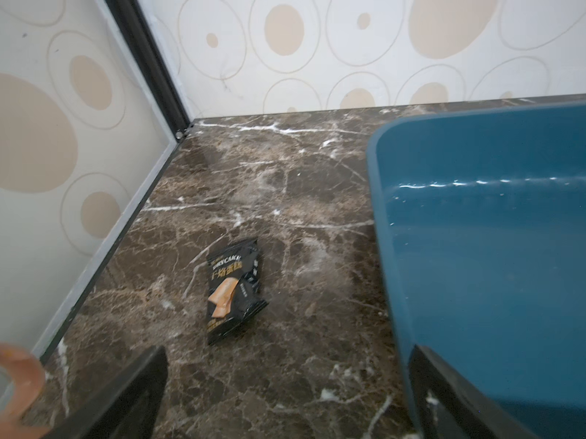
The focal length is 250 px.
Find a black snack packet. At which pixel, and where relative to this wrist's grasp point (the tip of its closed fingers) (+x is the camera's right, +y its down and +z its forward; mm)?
(233, 289), offset (-45, 1, 99)

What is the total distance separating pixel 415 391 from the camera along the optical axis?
9.3 centimetres

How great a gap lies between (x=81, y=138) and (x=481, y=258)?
44.2 cm

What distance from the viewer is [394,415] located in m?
0.152

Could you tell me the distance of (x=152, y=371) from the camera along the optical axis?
84 millimetres

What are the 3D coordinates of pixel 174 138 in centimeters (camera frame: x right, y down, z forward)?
(-22.4, -14.3, 46.0)

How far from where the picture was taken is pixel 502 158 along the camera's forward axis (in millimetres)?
234

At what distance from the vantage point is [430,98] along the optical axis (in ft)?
1.308

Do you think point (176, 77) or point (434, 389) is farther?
point (176, 77)

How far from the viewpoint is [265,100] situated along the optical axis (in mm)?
427

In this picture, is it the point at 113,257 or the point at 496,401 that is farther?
the point at 113,257

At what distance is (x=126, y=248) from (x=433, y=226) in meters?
0.309

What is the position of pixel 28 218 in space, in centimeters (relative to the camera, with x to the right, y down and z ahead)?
(-26.9, -0.1, 24.3)

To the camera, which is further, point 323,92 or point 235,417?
point 323,92

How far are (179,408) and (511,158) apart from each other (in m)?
0.339

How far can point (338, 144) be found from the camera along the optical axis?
1.083 feet

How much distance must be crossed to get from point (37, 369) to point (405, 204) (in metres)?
0.305

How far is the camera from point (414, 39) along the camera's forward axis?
350 millimetres
